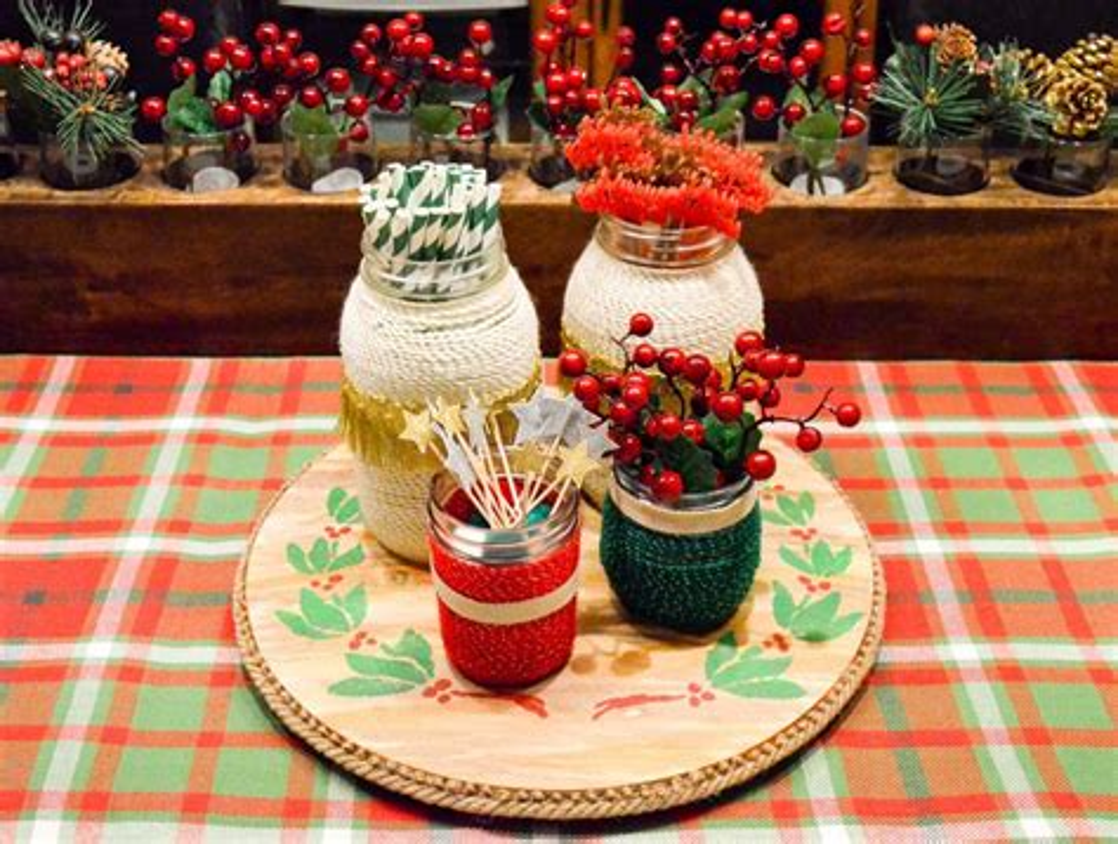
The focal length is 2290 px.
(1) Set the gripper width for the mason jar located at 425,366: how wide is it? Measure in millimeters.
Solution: 98 mm
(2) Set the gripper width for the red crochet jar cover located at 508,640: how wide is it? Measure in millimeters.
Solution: 84 mm
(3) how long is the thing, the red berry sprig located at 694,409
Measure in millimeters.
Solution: 139 mm
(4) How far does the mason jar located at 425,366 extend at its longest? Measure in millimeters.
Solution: 165 mm
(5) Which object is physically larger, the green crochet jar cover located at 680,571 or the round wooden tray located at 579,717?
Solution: The round wooden tray
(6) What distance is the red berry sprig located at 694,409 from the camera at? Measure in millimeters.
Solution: 1132 mm
